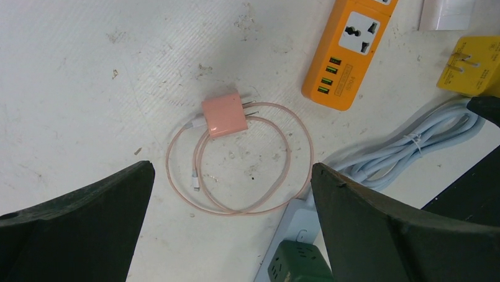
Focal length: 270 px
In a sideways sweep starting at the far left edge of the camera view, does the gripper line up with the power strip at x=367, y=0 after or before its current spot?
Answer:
After
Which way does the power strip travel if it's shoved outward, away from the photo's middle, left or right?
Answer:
Right
